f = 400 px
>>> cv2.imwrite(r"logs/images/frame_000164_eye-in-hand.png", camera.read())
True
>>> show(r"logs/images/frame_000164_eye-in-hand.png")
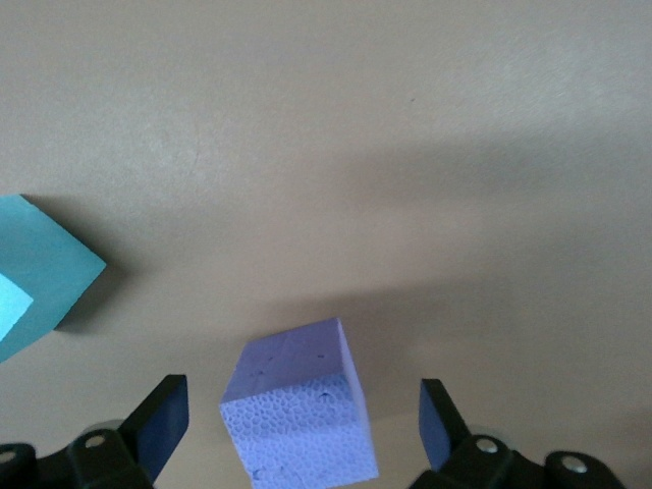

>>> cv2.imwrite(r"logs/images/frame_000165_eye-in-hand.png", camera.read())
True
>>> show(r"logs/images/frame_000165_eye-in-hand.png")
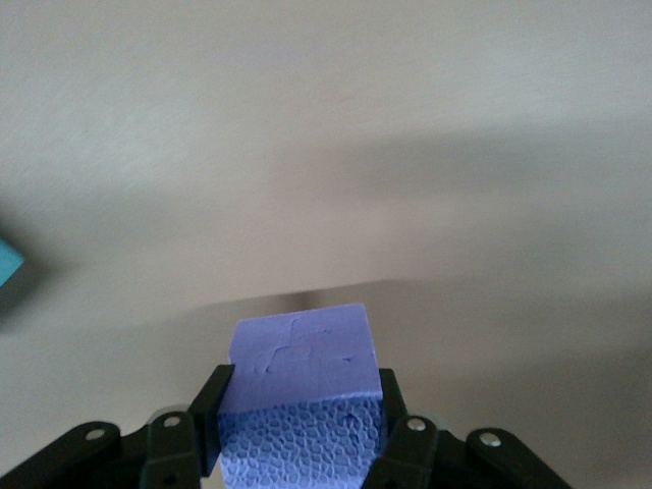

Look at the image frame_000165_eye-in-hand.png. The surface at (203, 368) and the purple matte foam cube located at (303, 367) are 122 mm apart.
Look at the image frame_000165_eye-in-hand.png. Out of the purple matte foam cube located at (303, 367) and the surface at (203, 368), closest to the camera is the purple matte foam cube located at (303, 367).
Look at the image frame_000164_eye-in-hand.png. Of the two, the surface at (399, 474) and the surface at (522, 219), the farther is the surface at (399, 474).
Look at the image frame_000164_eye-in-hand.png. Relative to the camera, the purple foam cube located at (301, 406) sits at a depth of 182 mm.
